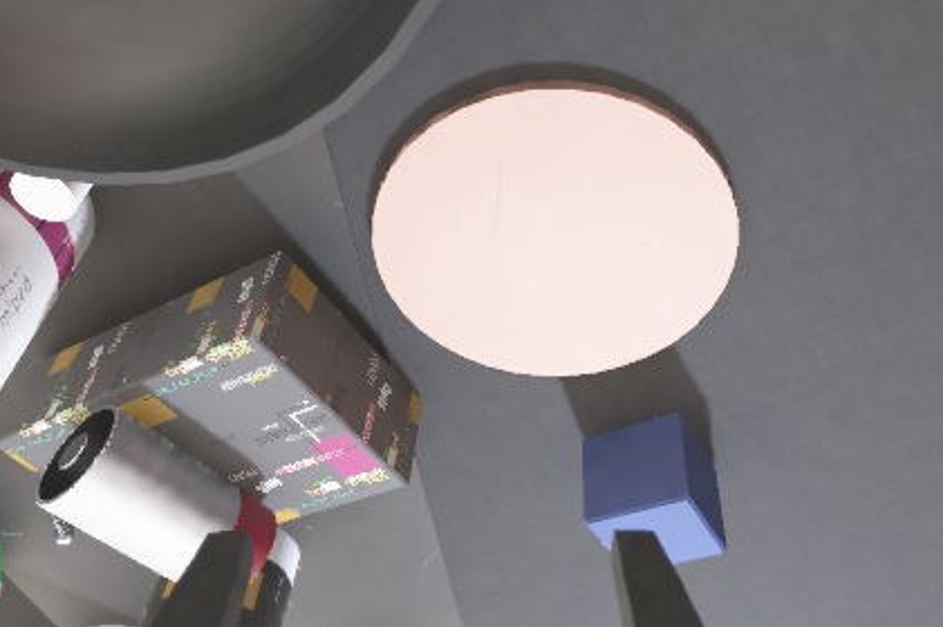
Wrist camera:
Estimate the distance between the camera and pixel (366,25). Give it in cm.
Answer: Somewhere near 16.5 cm.
lateral delta fingertips to the coaster @ (554,229)
Give it in cm.
Answer: I'd say 3.0 cm to the right.
How far does the arm still need to advance before the fingertips are even with the box @ (238,392), in cm?
Answer: Approximately 8.7 cm.
How far would the fingers have to move in a straight line to touch the cube @ (655,487), in cm?
Answer: About 13.6 cm straight-line.
gripper pushed 10 cm where it points... still short of the battery @ (146,493)? (Y/N)
Answer: N
Along the approach direction, how far must the gripper still advance to reach the coaster @ (554,229), in cm?
Answer: Roughly 10.4 cm ahead of the tips.
